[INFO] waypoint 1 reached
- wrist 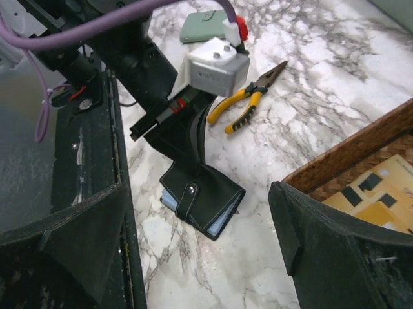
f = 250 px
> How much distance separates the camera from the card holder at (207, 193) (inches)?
about 12.8 in
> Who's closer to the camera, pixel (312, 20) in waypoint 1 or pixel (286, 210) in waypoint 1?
pixel (286, 210) in waypoint 1
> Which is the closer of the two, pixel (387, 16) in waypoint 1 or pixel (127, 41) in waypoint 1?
pixel (127, 41) in waypoint 1
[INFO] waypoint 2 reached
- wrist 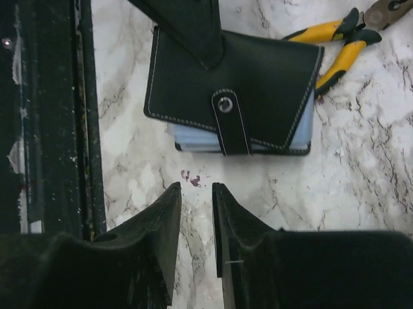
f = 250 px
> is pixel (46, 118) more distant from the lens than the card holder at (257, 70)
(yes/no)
yes
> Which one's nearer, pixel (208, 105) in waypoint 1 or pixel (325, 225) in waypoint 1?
pixel (325, 225) in waypoint 1
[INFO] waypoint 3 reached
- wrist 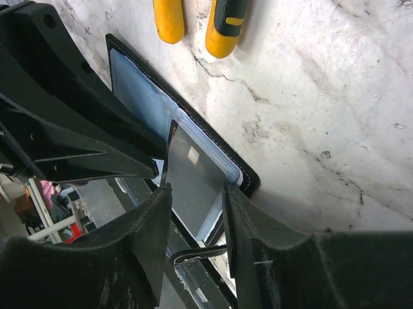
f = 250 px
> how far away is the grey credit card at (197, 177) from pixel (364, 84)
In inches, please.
about 4.5 in
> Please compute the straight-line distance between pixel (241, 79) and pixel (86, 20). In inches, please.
about 7.6 in
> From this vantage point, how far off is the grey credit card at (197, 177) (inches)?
about 6.7 in
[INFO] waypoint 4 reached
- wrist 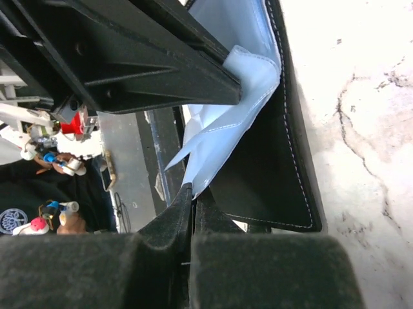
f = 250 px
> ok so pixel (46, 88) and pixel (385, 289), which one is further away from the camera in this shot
pixel (46, 88)
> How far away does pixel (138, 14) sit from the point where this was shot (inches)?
about 4.1 in
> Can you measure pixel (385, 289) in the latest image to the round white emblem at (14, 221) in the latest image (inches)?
about 42.4 in
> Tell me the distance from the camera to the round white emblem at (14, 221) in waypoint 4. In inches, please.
about 34.0 in
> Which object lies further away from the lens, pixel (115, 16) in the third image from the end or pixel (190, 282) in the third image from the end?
pixel (115, 16) in the third image from the end
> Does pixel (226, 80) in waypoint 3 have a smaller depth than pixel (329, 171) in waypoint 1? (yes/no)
yes
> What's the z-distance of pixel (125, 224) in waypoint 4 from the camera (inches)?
about 23.7 in
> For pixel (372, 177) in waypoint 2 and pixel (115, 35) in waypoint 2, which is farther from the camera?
pixel (115, 35) in waypoint 2
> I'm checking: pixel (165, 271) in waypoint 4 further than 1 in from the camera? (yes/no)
yes
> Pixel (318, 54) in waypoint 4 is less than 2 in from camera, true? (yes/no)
no
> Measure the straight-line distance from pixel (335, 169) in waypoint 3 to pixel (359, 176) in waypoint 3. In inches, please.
about 0.4 in
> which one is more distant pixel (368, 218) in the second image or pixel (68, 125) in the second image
pixel (68, 125) in the second image
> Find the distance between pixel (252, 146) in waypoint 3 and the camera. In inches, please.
about 5.1 in
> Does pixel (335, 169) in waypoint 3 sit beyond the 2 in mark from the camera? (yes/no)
yes
